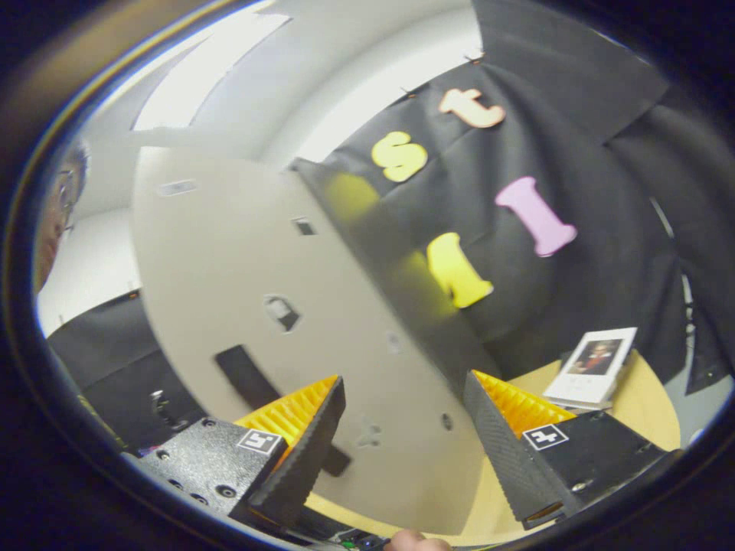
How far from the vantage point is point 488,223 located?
0.75m

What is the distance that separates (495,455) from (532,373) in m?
0.79

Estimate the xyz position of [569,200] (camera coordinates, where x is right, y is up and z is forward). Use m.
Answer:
(0.629, 0.299, 0.584)

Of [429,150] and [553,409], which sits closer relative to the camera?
[553,409]

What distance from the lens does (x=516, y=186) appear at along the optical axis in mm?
669

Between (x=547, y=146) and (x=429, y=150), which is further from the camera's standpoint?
(x=429, y=150)

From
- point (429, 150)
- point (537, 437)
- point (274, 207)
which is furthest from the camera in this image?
point (429, 150)

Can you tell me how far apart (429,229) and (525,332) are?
0.54 m

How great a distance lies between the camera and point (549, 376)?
559 mm

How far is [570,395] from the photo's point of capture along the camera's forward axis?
33.7 centimetres

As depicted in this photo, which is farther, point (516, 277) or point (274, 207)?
point (516, 277)

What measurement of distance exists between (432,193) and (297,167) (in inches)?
19.39

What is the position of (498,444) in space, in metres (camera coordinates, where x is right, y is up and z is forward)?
(0.055, -0.081, 0.074)

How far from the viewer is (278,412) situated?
9.5 cm

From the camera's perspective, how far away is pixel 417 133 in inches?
31.11

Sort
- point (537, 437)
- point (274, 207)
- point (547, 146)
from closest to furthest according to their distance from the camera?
1. point (537, 437)
2. point (274, 207)
3. point (547, 146)

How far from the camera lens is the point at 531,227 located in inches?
26.42

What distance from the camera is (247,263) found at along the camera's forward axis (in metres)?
0.31

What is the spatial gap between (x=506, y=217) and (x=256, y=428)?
853 mm

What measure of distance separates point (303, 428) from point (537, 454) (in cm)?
9.2

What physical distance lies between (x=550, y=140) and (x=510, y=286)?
608 millimetres

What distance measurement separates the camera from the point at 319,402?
4.36 inches

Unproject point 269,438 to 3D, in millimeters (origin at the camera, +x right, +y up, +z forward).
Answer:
(-37, -64, 66)
